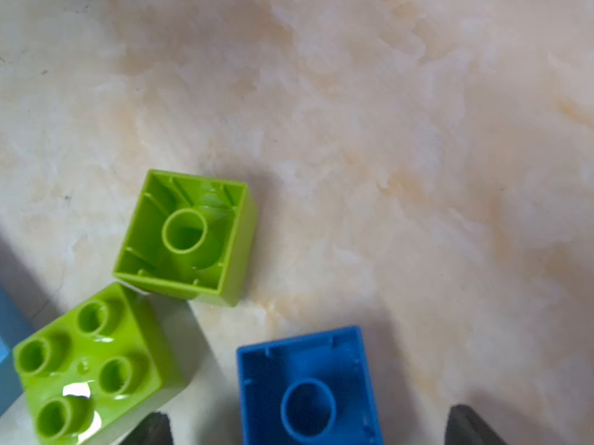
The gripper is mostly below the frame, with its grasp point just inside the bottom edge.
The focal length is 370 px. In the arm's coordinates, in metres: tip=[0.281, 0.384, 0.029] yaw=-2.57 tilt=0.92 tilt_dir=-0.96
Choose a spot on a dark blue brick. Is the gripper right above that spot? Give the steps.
Dark blue brick: at (310, 415)
Going straight down, the gripper lands at: (310, 432)
Error right in the image ≈ 0.000 m
Error up in the image ≈ 0.004 m
Image right, in the arm's axes = (cos(yaw), sin(yaw)) = (cos(-2.57), sin(-2.57)) = (-0.841, -0.541)
Image up, in the arm's axes = (-sin(yaw), cos(yaw)) = (0.541, -0.841)
Move = error right * image right + error up * image up = 0.000 * (-0.841, -0.541) + 0.004 * (0.541, -0.841) = (0.002, -0.003) m
Target = tip + move = (0.281, 0.384) + (0.002, -0.003) = (0.283, 0.381) m
Length of the move = sqrt(0.002^2 + (-0.003)^2) = 0.004 m
Lined up (within 0.02 m)? 0.004 < 0.02, so yes
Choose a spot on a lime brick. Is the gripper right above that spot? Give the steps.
Lime brick: at (93, 372)
Going straight down, the gripper lands at: (310, 432)
Error right in the image ≈ -0.057 m
Error up in the image ≈ 0.013 m
Image right, in the arm's axes = (cos(yaw), sin(yaw)) = (cos(-2.57), sin(-2.57)) = (-0.841, -0.541)
Image up, in the arm's axes = (-sin(yaw), cos(yaw)) = (0.541, -0.841)
Move = error right * image right + error up * image up = -0.057 * (-0.841, -0.541) + 0.013 * (0.541, -0.841) = (0.055, 0.020) m
Target = tip + move = (0.281, 0.384) + (0.055, 0.020) = (0.336, 0.404) m
Length of the move = sqrt(0.055^2 + 0.020^2) = 0.059 m
Lined up (within 0.02 m)? 0.059 >= 0.02, so no
